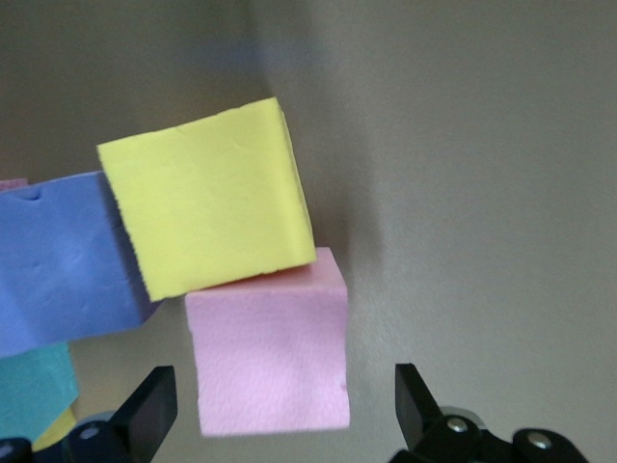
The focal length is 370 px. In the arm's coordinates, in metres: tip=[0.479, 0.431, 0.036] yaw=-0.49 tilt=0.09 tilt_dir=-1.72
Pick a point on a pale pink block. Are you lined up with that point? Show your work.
Pale pink block: at (270, 358)
Where the gripper would land: (286, 368)
Offset right in the image ≈ -0.004 m
Offset up in the image ≈ 0.020 m
Image right, in the arm's axes = (cos(yaw), sin(yaw)) = (cos(-0.49), sin(-0.49)) = (0.882, -0.471)
Image up, in the arm's axes = (-sin(yaw), cos(yaw)) = (0.471, 0.882)
Move = offset right × image right + offset up × image up = -0.004 × (0.882, -0.471) + 0.020 × (0.471, 0.882) = (0.006, 0.020) m
Target = tip + move = (0.479, 0.431) + (0.006, 0.020) = (0.485, 0.451) m
Distance to move = √(0.006² + 0.020²) = 0.021 m
Lined up (within 0.02 m)? 0.021 ≥ 0.02, so no
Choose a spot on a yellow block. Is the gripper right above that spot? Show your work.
Yellow block: at (207, 206)
Where the gripper would land: (286, 368)
Offset right in the image ≈ -0.025 m
Offset up in the image ≈ 0.074 m
Image right, in the arm's axes = (cos(yaw), sin(yaw)) = (cos(-0.49), sin(-0.49)) = (0.882, -0.471)
Image up, in the arm's axes = (-sin(yaw), cos(yaw)) = (0.471, 0.882)
Move = offset right × image right + offset up × image up = -0.025 × (0.882, -0.471) + 0.074 × (0.471, 0.882) = (0.013, 0.077) m
Target = tip + move = (0.479, 0.431) + (0.013, 0.077) = (0.492, 0.508) m
Distance to move = √(0.013² + 0.077²) = 0.078 m
Lined up (within 0.02 m)? 0.078 ≥ 0.02, so no
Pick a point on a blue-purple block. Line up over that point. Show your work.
Blue-purple block: at (63, 259)
Where the gripper would land: (286, 368)
Offset right in the image ≈ -0.077 m
Offset up in the image ≈ 0.057 m
Image right, in the arm's axes = (cos(yaw), sin(yaw)) = (cos(-0.49), sin(-0.49)) = (0.882, -0.471)
Image up, in the arm's axes = (-sin(yaw), cos(yaw)) = (0.471, 0.882)
Move = offset right × image right + offset up × image up = -0.077 × (0.882, -0.471) + 0.057 × (0.471, 0.882) = (-0.041, 0.087) m
Target = tip + move = (0.479, 0.431) + (-0.041, 0.087) = (0.438, 0.518) m
Distance to move = √((-0.041)² + 0.087²) = 0.096 m
Lined up already (within 0.02 m)? 0.096 ≥ 0.02, so no
